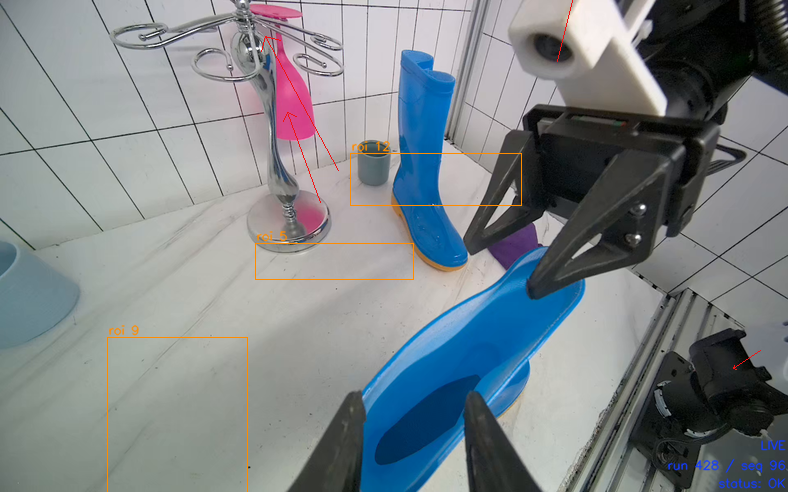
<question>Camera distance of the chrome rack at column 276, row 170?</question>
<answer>16.9 inches.</answer>
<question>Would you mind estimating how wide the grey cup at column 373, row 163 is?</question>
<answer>2.8 inches.</answer>
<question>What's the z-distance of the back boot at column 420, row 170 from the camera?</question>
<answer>19.0 inches.</answer>
